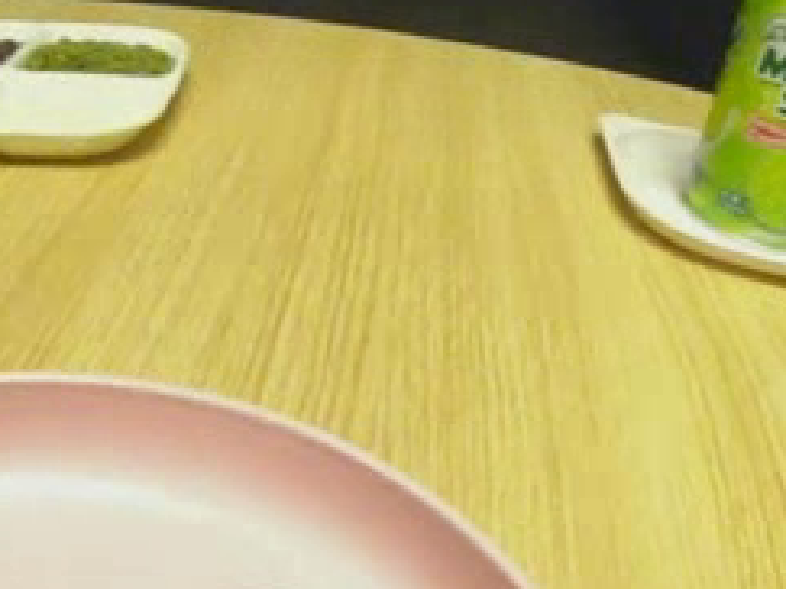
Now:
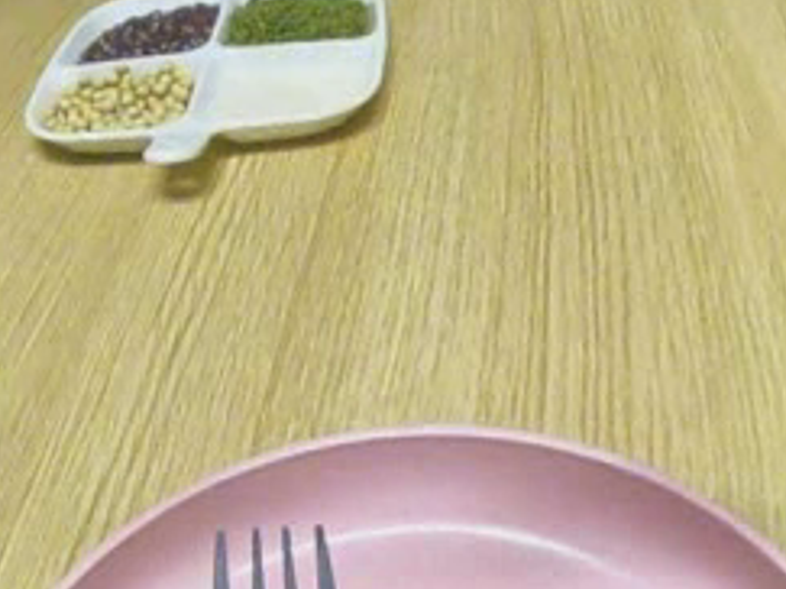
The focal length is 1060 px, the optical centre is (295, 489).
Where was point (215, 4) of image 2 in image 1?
[23, 40]
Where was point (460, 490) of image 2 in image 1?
[140, 452]
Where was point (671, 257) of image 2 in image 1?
[421, 297]
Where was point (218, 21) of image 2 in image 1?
[20, 52]
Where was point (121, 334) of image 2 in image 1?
out of view
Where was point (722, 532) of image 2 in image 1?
[430, 519]
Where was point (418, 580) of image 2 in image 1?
[69, 552]
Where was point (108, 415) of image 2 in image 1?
out of view
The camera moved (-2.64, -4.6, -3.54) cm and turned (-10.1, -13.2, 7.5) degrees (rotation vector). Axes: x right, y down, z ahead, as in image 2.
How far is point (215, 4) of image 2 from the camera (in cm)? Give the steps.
Same point in image 1: (23, 40)
Lens distortion: too large to triangulate
Depth by eye ~ 46.7 cm
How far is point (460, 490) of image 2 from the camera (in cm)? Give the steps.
Same point in image 1: (140, 452)
Lens distortion: small
Without the rotation = (140, 452) rotated by (10.1, 13.2, -7.5) degrees = (369, 267)
Shift in y = 267 - 490 = -223 px
Pixels from centre = 267 - 489 = -222 px
Depth = (focal length * move down - pixels from centre * move ahead) / shift = (1060 * (-4.6) - (-222) * (-3.54)) / (-223) = (-4876 - 785.88) / (-223) = -5661.88 / (-223) = 25.4 cm
